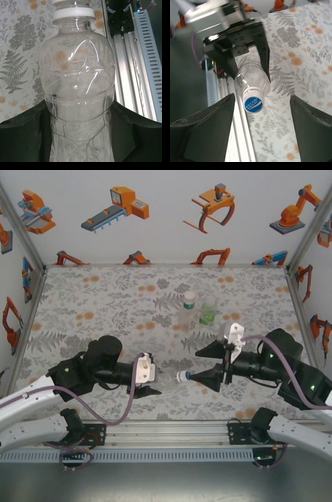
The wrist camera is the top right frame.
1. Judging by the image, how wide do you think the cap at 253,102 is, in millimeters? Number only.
29
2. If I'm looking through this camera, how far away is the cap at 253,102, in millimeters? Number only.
185
